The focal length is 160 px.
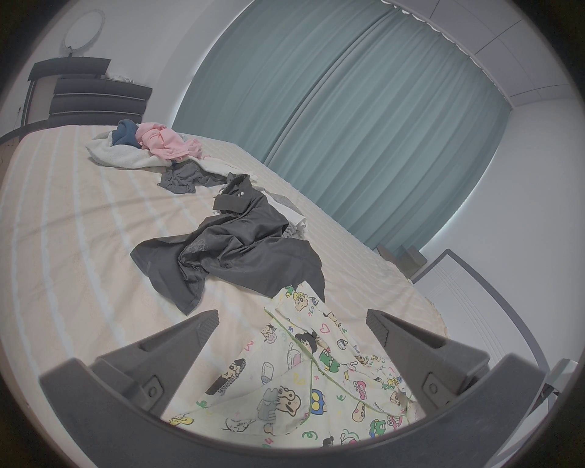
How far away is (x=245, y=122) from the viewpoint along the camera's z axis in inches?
53.74

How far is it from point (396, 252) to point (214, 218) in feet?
5.68

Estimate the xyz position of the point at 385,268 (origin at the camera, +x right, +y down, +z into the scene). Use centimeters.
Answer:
(63.0, 23.3, 95.2)

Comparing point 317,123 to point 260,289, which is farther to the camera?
point 317,123

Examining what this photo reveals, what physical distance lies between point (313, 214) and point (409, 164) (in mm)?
1026

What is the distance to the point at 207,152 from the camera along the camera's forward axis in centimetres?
69.7

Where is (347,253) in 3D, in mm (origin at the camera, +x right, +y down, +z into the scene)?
(282, 99, 780)

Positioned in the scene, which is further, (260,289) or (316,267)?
(316,267)

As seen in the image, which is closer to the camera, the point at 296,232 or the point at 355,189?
the point at 296,232

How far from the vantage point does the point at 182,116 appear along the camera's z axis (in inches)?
59.31

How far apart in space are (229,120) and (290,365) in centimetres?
198.0

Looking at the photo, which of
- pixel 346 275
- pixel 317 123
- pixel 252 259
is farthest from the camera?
pixel 317 123

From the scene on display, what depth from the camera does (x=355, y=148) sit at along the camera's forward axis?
119.1 cm

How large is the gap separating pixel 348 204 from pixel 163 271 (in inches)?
55.93

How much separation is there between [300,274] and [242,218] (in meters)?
0.17

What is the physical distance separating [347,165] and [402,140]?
54.4 cm

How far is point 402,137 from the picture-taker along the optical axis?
1042 millimetres

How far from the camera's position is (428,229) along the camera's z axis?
1.26 metres

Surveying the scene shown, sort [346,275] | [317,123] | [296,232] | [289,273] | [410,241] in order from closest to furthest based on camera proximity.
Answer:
[289,273], [296,232], [346,275], [317,123], [410,241]

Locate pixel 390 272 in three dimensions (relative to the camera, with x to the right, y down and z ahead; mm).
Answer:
(605, 238, 860)

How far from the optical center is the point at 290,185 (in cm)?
117.0

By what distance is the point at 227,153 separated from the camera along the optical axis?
886mm

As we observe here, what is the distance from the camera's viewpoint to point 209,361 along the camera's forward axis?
154 millimetres
